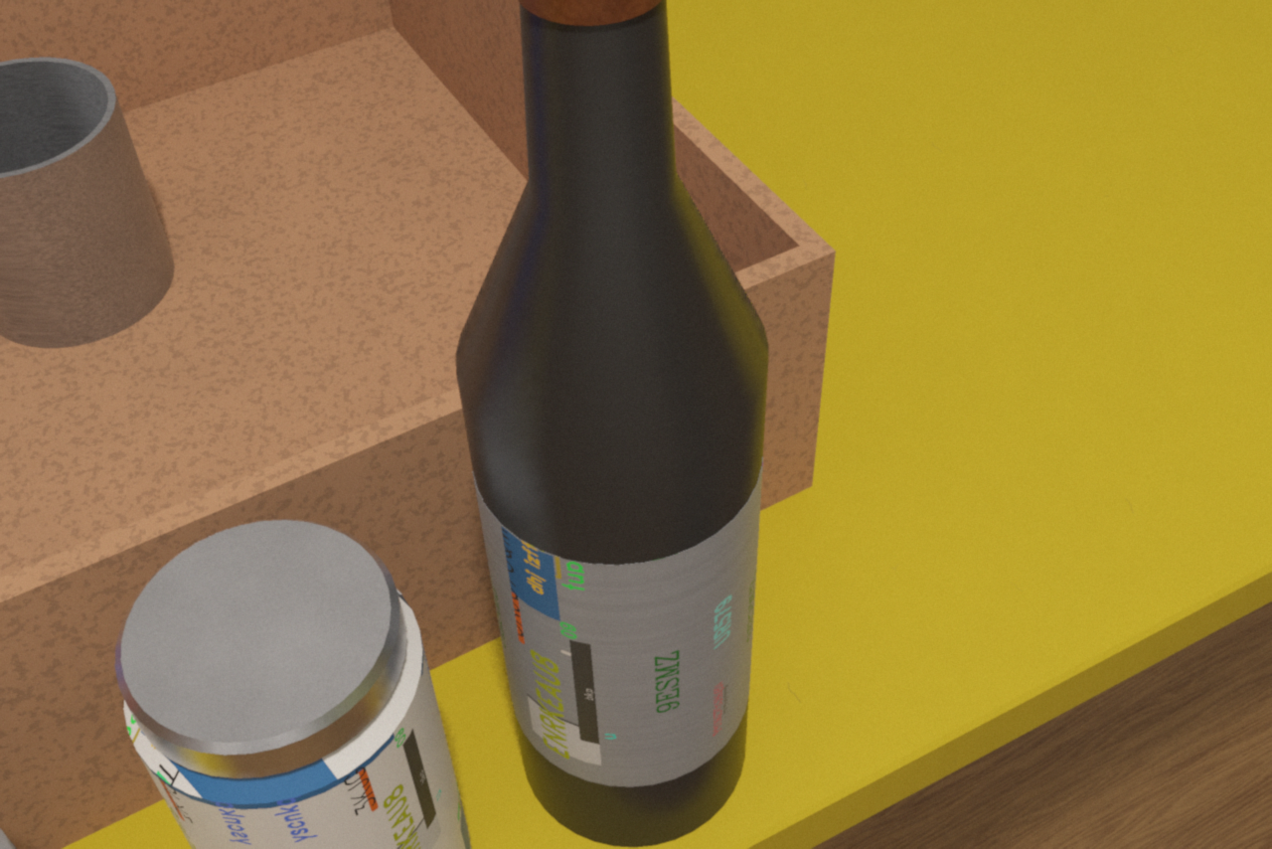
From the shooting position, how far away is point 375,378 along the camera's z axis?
0.597 meters

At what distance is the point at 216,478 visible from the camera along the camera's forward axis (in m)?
0.561

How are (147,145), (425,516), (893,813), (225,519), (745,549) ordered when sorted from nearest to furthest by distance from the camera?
(745,549)
(225,519)
(425,516)
(147,145)
(893,813)

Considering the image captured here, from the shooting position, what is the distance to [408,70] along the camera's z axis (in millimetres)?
754

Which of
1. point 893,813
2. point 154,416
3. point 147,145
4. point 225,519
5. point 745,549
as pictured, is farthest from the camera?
point 893,813

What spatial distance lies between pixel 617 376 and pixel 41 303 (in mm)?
381

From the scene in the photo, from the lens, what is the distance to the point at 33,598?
38.4cm

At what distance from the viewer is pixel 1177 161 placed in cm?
68.7

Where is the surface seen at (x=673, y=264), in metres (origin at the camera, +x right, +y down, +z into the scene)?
(0.008, -0.034, 0.304)

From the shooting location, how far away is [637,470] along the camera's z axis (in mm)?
319

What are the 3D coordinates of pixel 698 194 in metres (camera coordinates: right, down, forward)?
(0.023, -0.085, 0.522)

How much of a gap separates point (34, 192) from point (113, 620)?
230mm

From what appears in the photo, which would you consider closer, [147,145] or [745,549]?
[745,549]

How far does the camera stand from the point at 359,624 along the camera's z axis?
13.67 inches

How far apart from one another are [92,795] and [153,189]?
1.114ft

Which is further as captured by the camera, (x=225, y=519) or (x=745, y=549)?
(x=225, y=519)

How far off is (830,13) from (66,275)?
0.431 m

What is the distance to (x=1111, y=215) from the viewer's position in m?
0.661

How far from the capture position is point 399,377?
59.7 cm

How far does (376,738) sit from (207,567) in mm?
63

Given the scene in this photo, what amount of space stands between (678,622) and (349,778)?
0.091m

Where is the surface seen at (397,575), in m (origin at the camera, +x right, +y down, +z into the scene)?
(-0.077, 0.049, 0.458)
